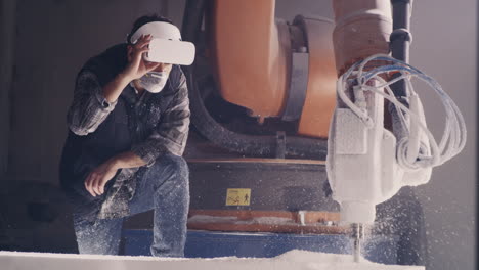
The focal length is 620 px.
Query: The industrial robot arm — depth? [feet]
Result: 7.9 feet from the camera.
Query: What's the z-distance of the white vr headset from the camera? [feet]
Result: Close to 8.9 feet.
Query: Estimate the distance from the camera to the coiled white cable. [feet]
Result: It's 7.9 feet away.
Query: Distance of the spot at (10, 58) from the lens? [feet]
Result: That's 9.4 feet.
